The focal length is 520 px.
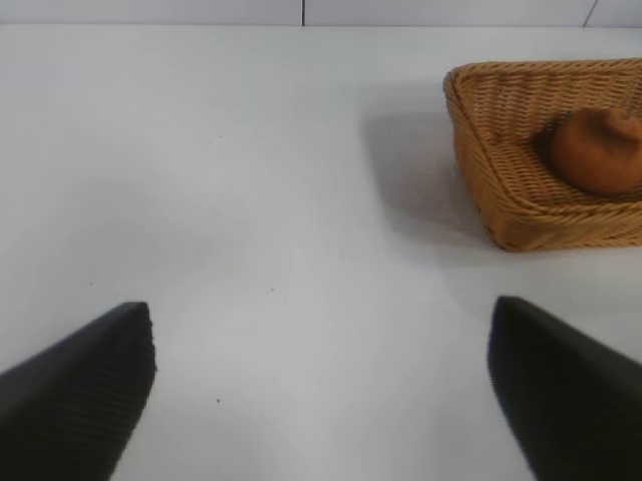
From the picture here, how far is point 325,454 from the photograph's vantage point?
37.0cm

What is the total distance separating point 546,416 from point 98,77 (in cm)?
61.1

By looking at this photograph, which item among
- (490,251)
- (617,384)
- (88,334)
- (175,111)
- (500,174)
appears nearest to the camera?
(617,384)

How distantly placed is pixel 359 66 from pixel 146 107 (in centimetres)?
25.1

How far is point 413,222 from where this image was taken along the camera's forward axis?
0.491 m

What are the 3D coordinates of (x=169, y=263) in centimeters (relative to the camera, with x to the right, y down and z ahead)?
(-13.7, 3.1, 45.1)

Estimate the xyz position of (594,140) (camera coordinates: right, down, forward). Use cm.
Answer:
(24.8, -8.0, 48.6)

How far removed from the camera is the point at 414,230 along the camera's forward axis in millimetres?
486

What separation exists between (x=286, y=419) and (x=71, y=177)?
0.310m

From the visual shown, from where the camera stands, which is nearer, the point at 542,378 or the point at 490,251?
the point at 542,378

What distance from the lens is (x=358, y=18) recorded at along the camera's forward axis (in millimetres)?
700

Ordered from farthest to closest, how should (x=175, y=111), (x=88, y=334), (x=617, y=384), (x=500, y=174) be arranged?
(x=175, y=111) → (x=500, y=174) → (x=88, y=334) → (x=617, y=384)

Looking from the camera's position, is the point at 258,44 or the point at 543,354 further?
the point at 258,44

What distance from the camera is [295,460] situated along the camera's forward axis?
1.202 feet

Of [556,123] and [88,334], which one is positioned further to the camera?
[556,123]

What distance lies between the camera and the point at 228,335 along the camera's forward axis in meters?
0.415

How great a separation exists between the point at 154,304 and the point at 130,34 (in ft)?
1.253

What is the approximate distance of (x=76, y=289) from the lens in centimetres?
43.2

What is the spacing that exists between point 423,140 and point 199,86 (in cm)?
26.0

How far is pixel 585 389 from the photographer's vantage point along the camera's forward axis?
0.085 m

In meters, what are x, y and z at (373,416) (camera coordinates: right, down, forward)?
(0.034, 0.140, 0.386)

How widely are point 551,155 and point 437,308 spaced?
0.721 feet

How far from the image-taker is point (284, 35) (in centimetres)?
65.8
